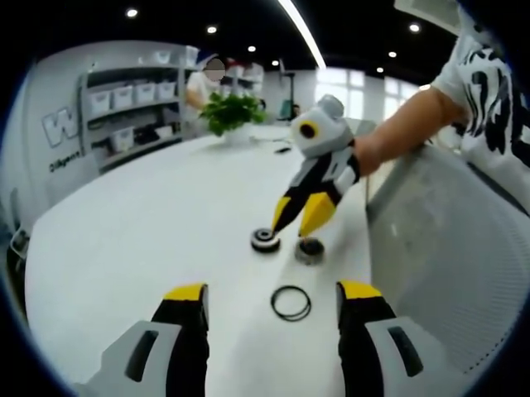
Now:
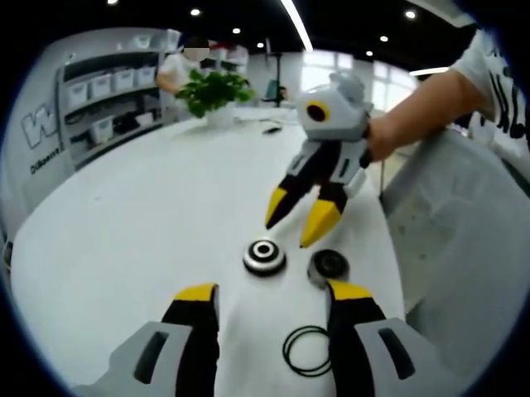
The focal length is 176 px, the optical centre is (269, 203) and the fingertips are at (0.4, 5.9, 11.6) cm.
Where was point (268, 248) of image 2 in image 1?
[268, 233]
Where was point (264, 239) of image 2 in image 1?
[266, 228]
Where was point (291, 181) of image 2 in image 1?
[293, 191]
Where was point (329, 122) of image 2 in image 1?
[318, 138]
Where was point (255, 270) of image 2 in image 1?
[257, 246]
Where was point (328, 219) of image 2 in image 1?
[321, 208]
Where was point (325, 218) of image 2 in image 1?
[317, 207]
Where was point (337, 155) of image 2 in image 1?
[328, 163]
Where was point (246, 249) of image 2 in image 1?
[252, 234]
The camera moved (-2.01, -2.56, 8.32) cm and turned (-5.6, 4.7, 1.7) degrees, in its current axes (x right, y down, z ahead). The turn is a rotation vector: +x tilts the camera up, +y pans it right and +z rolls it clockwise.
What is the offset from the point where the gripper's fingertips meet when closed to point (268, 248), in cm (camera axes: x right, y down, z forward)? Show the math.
Match in image 1: (268, 233)
Lens distortion: small
Corrected for the turn = (268, 233) rotated by (5.6, -4.7, -1.7) degrees = (254, 216)
Shift in y = 216 − 248 = -32 px
Pixels from centre = 216 − 203 = 13 px
Depth = (focal length × move down − pixels from centre × move ahead) / shift = (176 × (-2.56) − 13 × 8.32) / (-32) = (-450.56 − 108.16) / (-32) = -558.72 / (-32) = 17.5 cm
Right of the camera = (x − centre x) × depth / focal length = (268 − 269) × 17.5 / 176 = -0.1 cm
Down from the camera = (y − centre y) × depth / focal length = (248 − 203) × 17.5 / 176 = 4.5 cm
From the fingertips = (right, down, depth) − fingertips = (-0.1, 4.5, 17.5) − (0.4, 5.9, 11.6) = (-0.5, -1.4, 5.9) cm
If I closed now, would that point be between the fingertips? no
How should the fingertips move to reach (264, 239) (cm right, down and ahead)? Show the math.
Match in image 1: (266, 228)
Lens distortion: small
Corrected for the turn = (266, 228) rotated by (5.6, -4.7, -1.7) degrees = (252, 211)
Shift in y = 211 − 239 = -28 px
Pixels from centre = 211 − 203 = 8 px
Depth = (focal length × move down − pixels from centre × move ahead) / shift = (176 × (-2.56) − 8 × 8.32) / (-28) = (-450.56 − 66.56) / (-28) = -517.12 / (-28) = 18.5 cm
Right of the camera = (x − centre x) × depth / focal length = (264 − 269) × 18.5 / 176 = -0.5 cm
Down from the camera = (y − centre y) × depth / focal length = (239 − 203) × 18.5 / 176 = 3.8 cm
From the fingertips = (right, down, depth) − fingertips = (-0.5, 3.8, 18.5) − (0.4, 5.9, 11.6) = (-0.9, -2.1, 6.9) cm
If I closed now, would that point be between the fingertips? no
